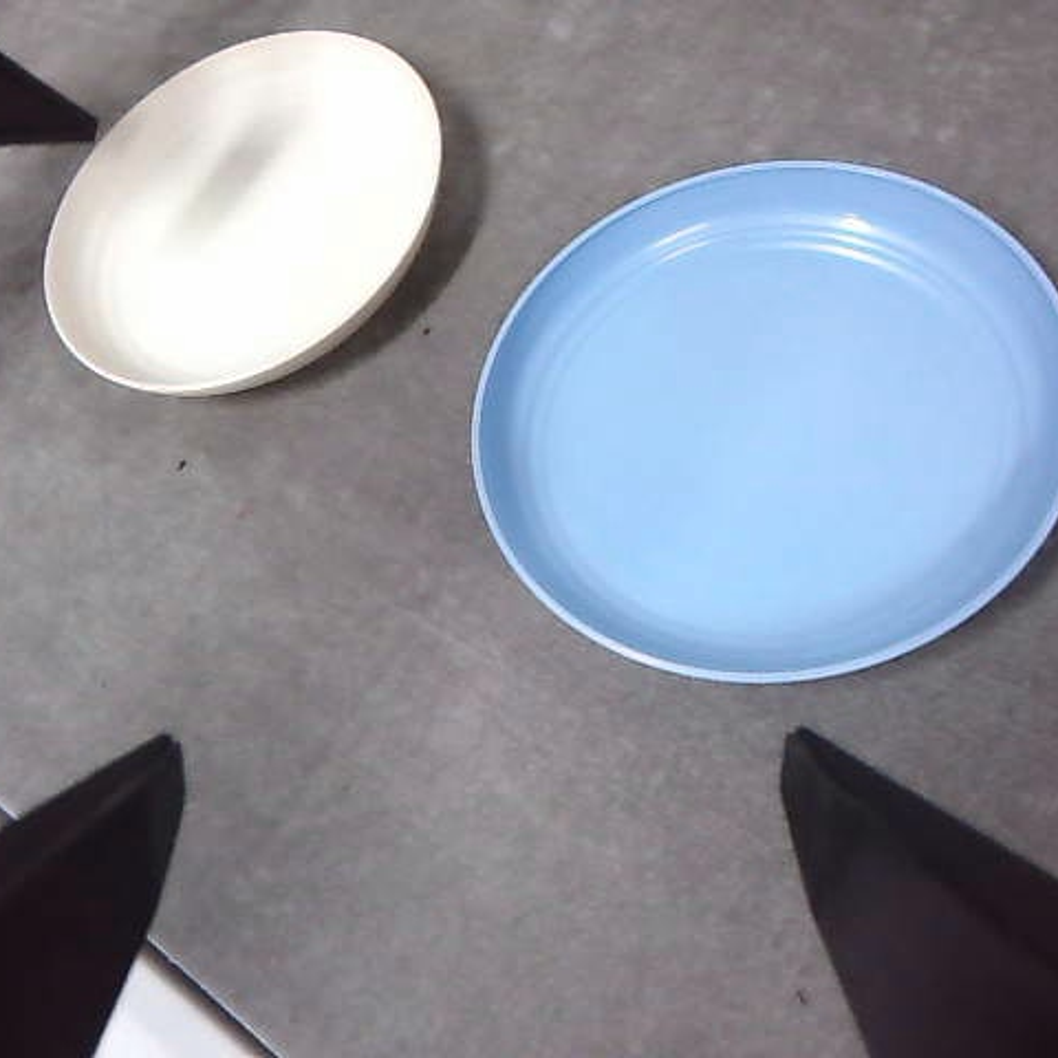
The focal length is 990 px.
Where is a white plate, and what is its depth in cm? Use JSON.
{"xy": [247, 214], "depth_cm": 47.9}
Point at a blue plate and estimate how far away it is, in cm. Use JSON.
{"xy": [781, 408], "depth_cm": 35.7}
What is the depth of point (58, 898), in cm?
9.2
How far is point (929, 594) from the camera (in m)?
0.310
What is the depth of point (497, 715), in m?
0.349
